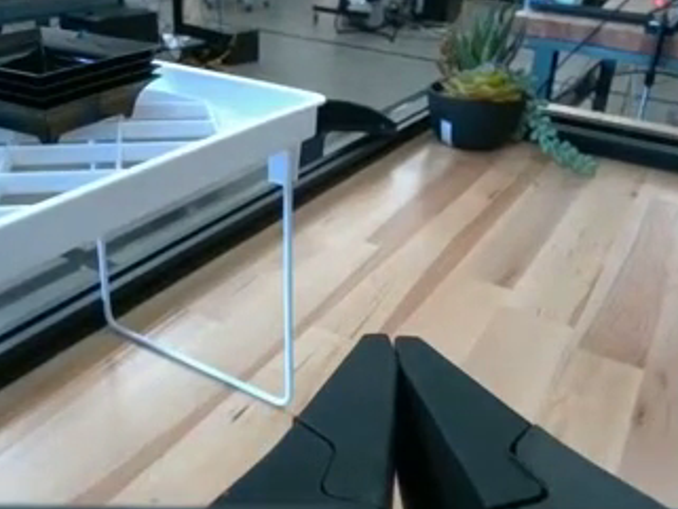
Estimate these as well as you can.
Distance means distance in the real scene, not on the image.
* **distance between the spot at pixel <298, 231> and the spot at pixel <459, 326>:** 159 mm
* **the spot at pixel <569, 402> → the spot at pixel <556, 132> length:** 421 mm
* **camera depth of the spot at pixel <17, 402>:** 329 mm
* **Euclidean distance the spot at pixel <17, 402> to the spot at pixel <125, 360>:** 56 mm
